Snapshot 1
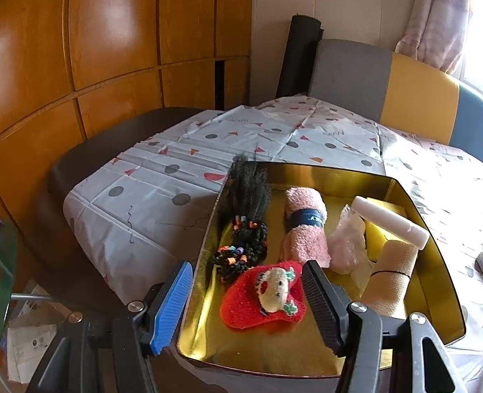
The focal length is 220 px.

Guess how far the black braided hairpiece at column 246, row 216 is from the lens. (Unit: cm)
26.0 centimeters
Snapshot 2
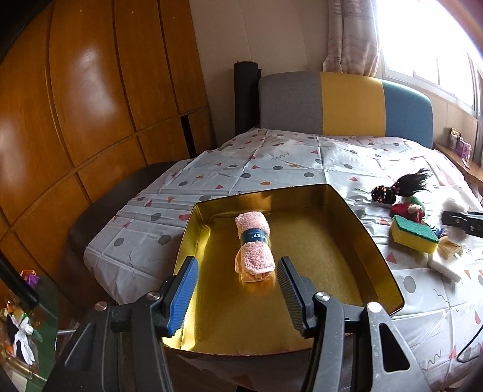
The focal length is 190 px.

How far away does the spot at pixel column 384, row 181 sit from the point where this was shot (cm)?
41.0 centimeters
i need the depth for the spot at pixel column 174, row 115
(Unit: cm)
102.7 centimeters
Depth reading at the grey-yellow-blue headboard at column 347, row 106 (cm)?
75.2 centimeters
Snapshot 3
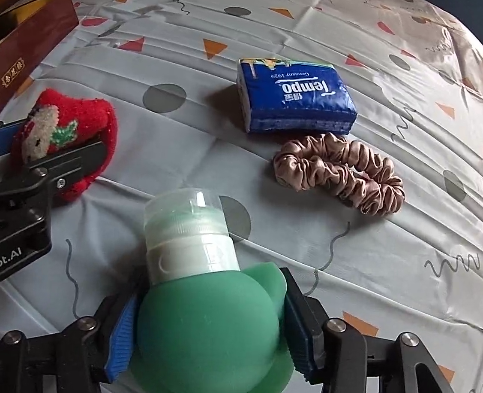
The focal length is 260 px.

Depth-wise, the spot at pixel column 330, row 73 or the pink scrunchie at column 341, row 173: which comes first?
the pink scrunchie at column 341, row 173
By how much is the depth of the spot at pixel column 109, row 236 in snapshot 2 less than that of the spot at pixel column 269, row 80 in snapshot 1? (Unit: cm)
93.2 centimeters
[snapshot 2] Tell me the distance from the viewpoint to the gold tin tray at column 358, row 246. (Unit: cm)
24.4 centimeters
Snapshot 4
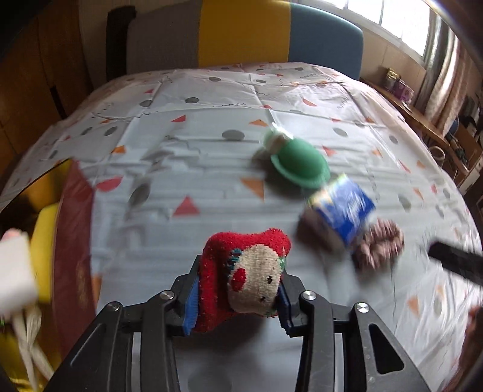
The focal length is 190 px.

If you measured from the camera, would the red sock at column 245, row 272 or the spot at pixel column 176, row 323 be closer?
the spot at pixel column 176, row 323
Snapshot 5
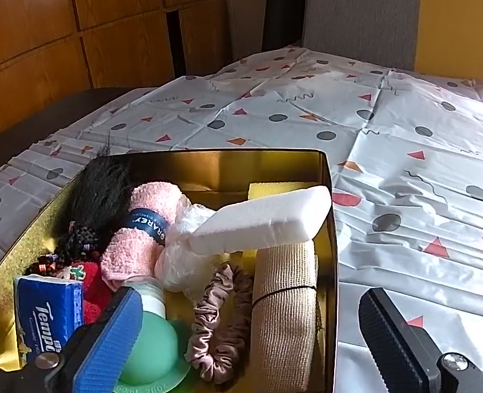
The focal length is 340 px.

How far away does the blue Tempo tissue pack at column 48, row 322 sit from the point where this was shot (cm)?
19.3 centimeters
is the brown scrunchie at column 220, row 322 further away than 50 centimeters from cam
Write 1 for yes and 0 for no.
0
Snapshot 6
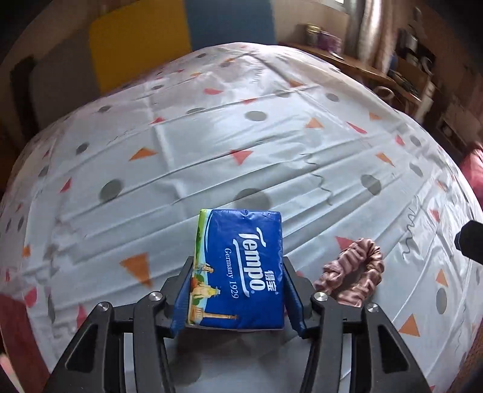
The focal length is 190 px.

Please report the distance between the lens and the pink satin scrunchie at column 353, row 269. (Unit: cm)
10.6 centimeters
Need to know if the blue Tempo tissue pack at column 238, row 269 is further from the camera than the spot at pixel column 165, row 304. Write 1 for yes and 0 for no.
1
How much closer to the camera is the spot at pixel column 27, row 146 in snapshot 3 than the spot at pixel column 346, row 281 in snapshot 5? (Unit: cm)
17.0 centimeters
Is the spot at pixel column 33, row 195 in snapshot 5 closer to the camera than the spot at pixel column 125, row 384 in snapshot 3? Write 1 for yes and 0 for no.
0
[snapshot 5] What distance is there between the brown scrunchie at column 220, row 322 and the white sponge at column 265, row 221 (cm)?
7.8 centimeters
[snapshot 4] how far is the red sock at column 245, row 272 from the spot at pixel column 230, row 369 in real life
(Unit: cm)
8.4 centimeters
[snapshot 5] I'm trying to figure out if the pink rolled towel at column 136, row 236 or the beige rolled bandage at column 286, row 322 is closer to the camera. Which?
the beige rolled bandage
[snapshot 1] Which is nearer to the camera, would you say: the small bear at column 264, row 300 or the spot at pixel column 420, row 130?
the small bear at column 264, row 300
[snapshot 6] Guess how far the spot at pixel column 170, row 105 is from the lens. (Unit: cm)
27.6 centimeters
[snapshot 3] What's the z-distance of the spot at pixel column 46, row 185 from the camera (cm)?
9.0 centimeters
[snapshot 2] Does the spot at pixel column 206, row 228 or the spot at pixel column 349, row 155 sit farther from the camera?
the spot at pixel column 349, row 155
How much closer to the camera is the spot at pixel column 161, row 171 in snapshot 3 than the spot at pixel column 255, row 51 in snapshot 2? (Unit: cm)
80.6 centimeters
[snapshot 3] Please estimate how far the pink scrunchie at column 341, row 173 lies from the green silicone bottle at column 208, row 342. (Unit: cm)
10.7 centimeters
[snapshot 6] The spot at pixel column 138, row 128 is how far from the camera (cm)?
24.0 centimeters
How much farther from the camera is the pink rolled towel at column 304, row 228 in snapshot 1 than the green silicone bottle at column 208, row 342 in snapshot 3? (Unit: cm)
15.8 centimeters
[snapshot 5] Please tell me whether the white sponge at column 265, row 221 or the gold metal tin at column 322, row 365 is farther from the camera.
the white sponge
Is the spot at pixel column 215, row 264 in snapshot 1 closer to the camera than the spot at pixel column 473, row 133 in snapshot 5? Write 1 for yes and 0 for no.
1
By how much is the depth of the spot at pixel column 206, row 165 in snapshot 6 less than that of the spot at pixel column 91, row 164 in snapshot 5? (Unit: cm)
19.5 centimeters
